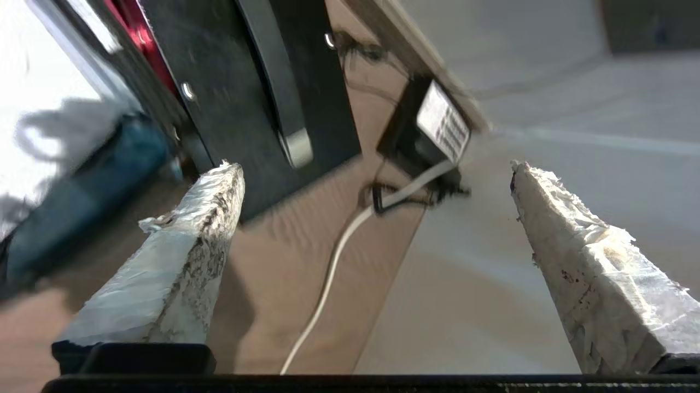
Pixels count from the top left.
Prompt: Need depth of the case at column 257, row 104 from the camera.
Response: 329 millimeters.

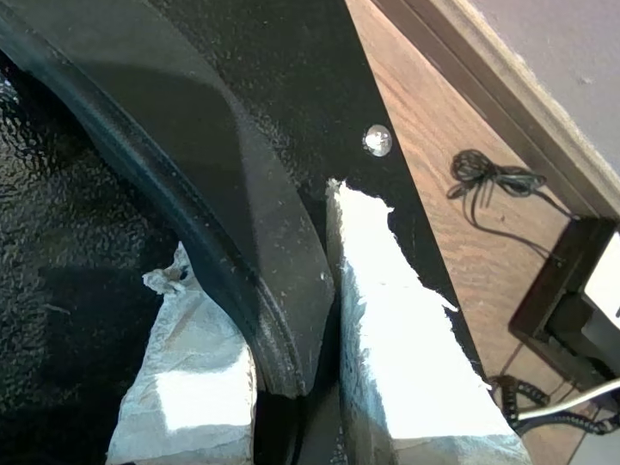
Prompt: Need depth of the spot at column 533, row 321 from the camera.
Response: 659 millimeters.

